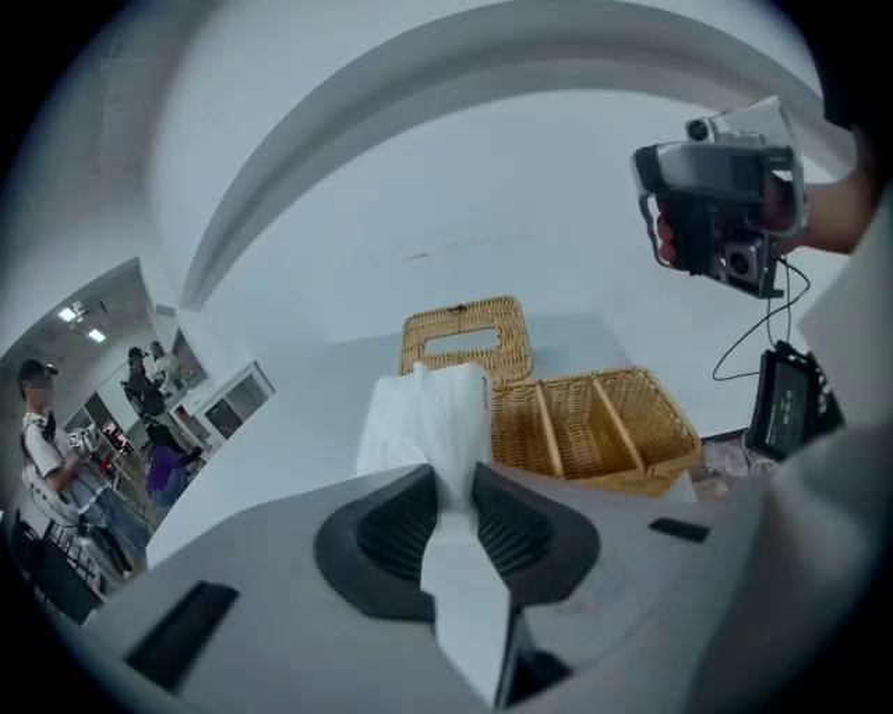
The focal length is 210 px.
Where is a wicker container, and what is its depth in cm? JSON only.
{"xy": [509, 363], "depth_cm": 24.7}
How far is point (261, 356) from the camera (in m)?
1.17
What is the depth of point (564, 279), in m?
0.51
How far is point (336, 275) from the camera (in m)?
0.68
